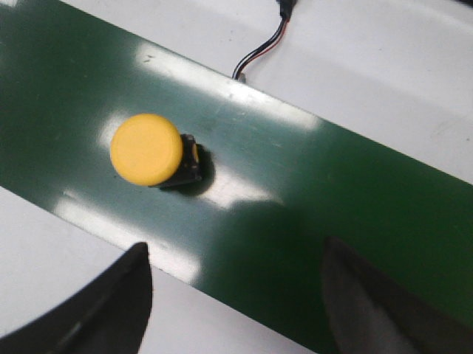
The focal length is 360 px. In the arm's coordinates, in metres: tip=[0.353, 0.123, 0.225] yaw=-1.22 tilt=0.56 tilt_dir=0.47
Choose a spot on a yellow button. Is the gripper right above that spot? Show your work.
Yellow button: at (146, 143)
Spot straight below the gripper: (254, 253)
Gap right in the image ≈ -0.049 m
Gap up in the image ≈ 0.057 m
Image right, in the arm's axes = (cos(yaw), sin(yaw)) = (cos(-1.22), sin(-1.22)) = (0.344, -0.939)
Image up, in the arm's axes = (-sin(yaw), cos(yaw)) = (0.939, 0.344)
Move = gap right × image right + gap up × image up = -0.049 × (0.344, -0.939) + 0.057 × (0.939, 0.344) = (0.037, 0.066) m
Target = tip + move = (0.353, 0.123) + (0.037, 0.066) = (0.390, 0.189) m
Length of the move = √(0.037² + 0.066²) = 0.076 m
Lined up (within 0.02 m)? 0.076 ≥ 0.02, so no
